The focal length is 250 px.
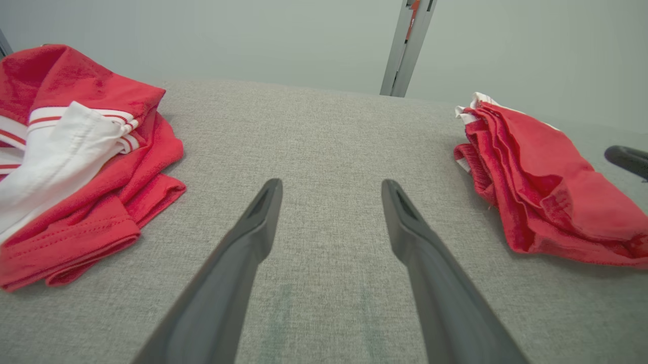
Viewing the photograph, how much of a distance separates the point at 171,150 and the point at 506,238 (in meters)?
0.279

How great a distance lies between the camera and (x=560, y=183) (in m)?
0.164

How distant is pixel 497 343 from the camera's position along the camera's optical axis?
0.161ft

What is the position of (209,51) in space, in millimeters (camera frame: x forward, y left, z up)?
(599, 282, 305)

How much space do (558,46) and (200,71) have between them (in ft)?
3.062

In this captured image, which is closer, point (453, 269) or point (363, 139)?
point (453, 269)

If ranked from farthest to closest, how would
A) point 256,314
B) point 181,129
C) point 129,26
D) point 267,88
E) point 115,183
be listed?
point 129,26, point 267,88, point 181,129, point 115,183, point 256,314

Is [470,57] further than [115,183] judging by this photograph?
Yes

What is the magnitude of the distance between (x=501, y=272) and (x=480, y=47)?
651 mm

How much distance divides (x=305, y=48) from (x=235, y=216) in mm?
547

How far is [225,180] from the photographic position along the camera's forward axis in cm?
20.6

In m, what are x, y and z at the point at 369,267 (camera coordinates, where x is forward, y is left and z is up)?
(0.164, -0.031, -0.062)

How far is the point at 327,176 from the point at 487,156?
0.138 meters

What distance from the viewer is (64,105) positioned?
0.182m

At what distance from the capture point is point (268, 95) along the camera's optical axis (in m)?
0.343

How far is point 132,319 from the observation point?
0.424 feet

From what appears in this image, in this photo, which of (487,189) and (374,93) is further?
(374,93)

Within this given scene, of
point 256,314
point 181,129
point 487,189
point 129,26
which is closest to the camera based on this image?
point 256,314

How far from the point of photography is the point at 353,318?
14.2 cm

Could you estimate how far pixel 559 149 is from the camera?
22.4 centimetres

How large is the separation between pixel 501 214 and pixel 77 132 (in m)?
0.313

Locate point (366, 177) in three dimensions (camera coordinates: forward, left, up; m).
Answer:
(0.225, -0.039, -0.002)

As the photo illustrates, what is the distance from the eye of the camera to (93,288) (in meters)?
0.137
